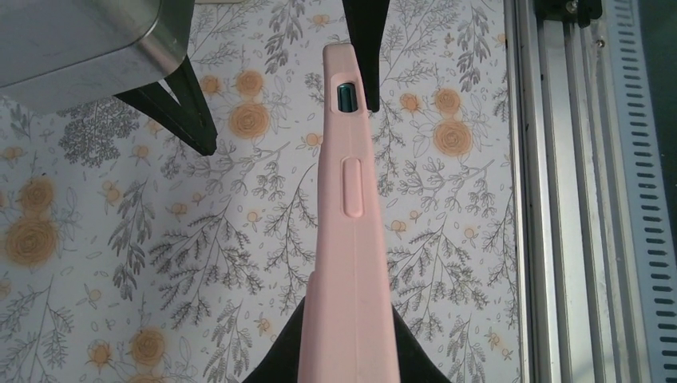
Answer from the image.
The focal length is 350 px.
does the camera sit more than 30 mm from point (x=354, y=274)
yes
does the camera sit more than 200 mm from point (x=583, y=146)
yes
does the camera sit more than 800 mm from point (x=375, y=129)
no
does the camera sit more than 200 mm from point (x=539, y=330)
yes
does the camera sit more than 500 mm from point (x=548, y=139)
no
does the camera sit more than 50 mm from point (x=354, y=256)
yes
